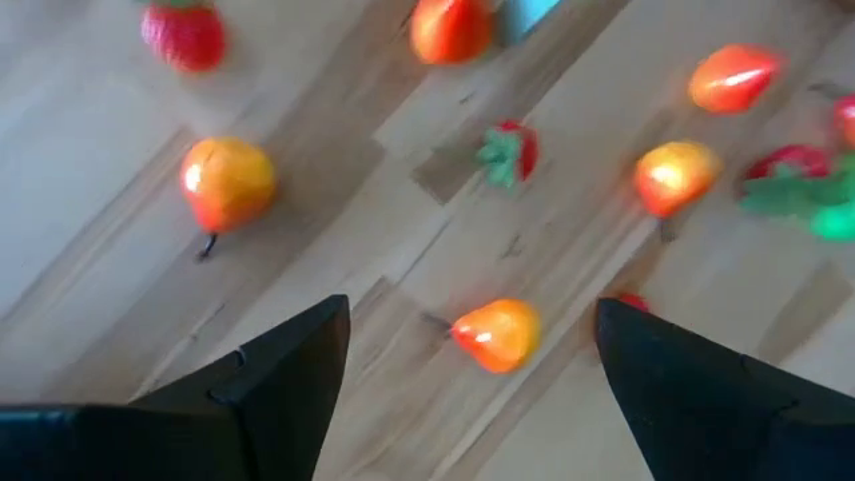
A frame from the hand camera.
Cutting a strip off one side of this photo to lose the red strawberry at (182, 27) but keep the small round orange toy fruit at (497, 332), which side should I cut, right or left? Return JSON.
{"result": "left"}

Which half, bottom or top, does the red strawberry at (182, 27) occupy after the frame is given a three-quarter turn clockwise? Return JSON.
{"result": "bottom"}

